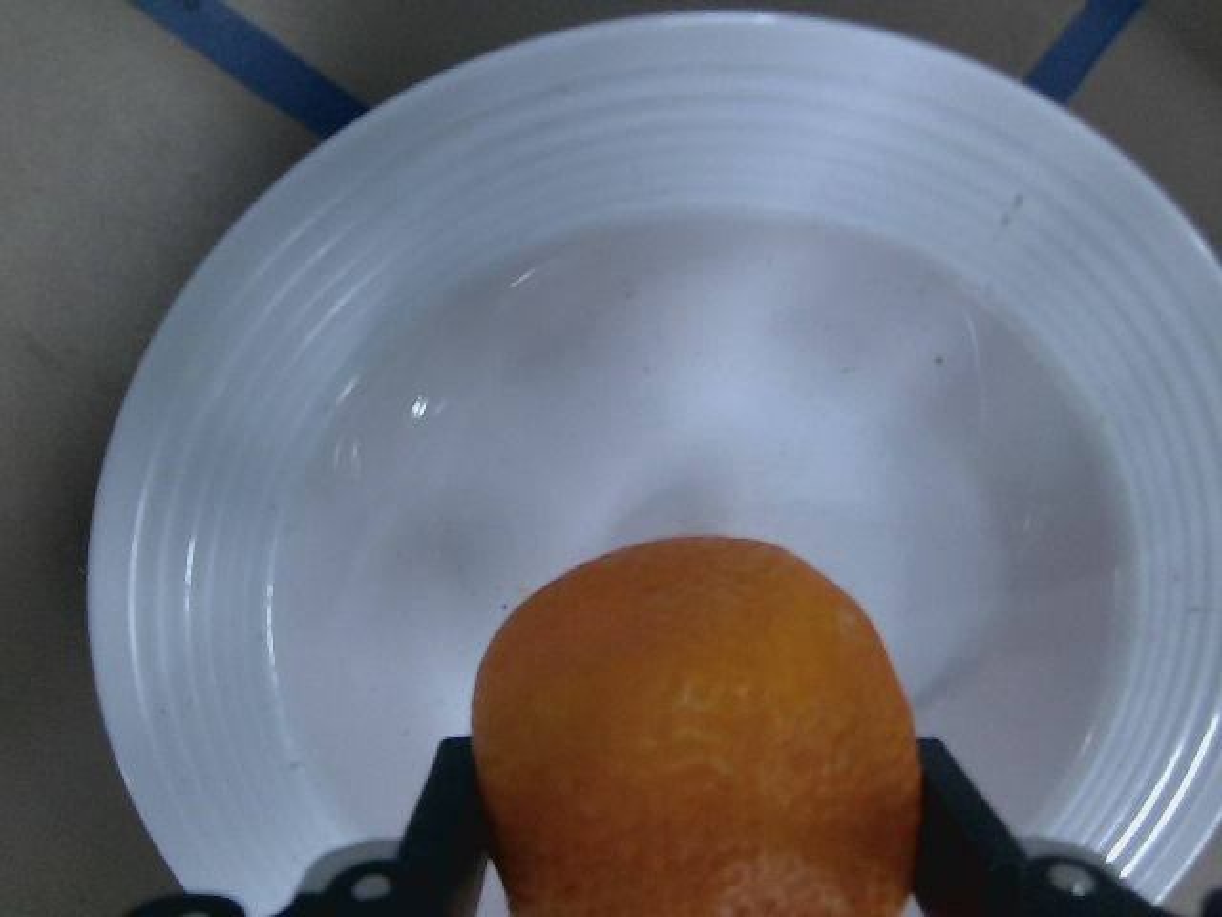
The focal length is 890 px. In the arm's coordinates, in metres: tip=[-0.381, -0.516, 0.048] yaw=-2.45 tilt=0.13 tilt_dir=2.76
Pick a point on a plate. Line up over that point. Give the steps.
Plate: pixel (791, 281)
Spot straight below the gripper: (676, 742)
Gap right in the picture ~ 0.022 m
Gap up in the picture ~ 0.088 m
Picture right, in the arm's axes = (cos(yaw), sin(yaw)) = (cos(-2.45), sin(-2.45)) = (-0.770, -0.638)
Picture up, in the arm's axes = (-sin(yaw), cos(yaw)) = (0.638, -0.770)
Move = gap right * picture right + gap up * picture up = 0.022 * (-0.770, -0.638) + 0.088 * (0.638, -0.770) = (0.039, -0.082) m
Target = tip + move = (-0.381, -0.516) + (0.039, -0.082) = (-0.342, -0.598) m
Length of the move = sqrt(0.039**2 + (-0.082)**2) = 0.091 m
Lined up to begin with (within 0.02 m)? 0.091 >= 0.02, so no
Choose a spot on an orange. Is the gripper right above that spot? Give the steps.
Orange: pixel (694, 740)
Spot straight below the gripper: (676, 742)
Gap right in the picture ~ -0.003 m
Gap up in the picture ~ 0.027 m
Picture right, in the arm's axes = (cos(yaw), sin(yaw)) = (cos(-2.45), sin(-2.45)) = (-0.770, -0.638)
Picture up, in the arm's axes = (-sin(yaw), cos(yaw)) = (0.638, -0.770)
Move = gap right * picture right + gap up * picture up = -0.003 * (-0.770, -0.638) + 0.027 * (0.638, -0.770) = (0.020, -0.019) m
Target = tip + move = (-0.381, -0.516) + (0.020, -0.019) = (-0.361, -0.535) m
Length of the move = sqrt(0.020**2 + (-0.019)**2) = 0.028 m
Lined up (within 0.02 m)? 0.028 >= 0.02, so no
